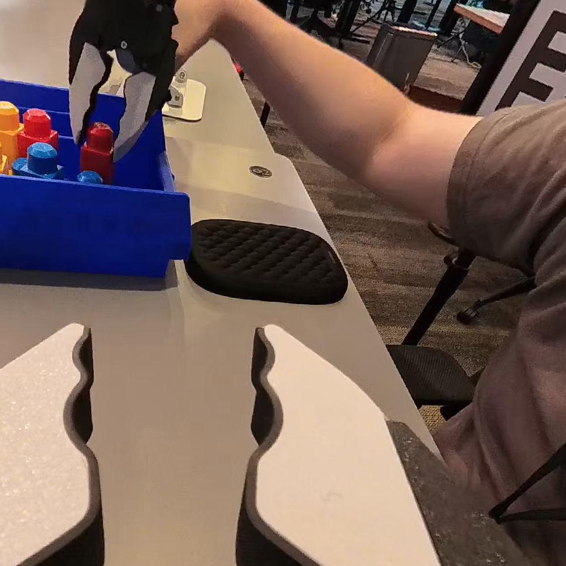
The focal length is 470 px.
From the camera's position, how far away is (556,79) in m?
0.80

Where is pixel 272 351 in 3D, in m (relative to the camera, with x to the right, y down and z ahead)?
(-0.004, 0.017, 0.115)

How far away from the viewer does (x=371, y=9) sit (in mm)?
5789

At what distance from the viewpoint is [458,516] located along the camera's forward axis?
0.08 meters

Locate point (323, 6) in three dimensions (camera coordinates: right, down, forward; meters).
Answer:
(0.259, -2.504, 5.023)

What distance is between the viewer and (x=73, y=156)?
0.55m

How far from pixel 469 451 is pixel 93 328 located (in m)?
0.36

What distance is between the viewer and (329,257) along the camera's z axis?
22.83 inches

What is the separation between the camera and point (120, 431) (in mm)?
321

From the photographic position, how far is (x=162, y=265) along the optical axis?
1.532 feet

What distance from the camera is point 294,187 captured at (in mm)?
751

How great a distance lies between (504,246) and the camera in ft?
1.59

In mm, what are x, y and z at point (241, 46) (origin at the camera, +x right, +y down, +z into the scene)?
(-53, -236, 527)
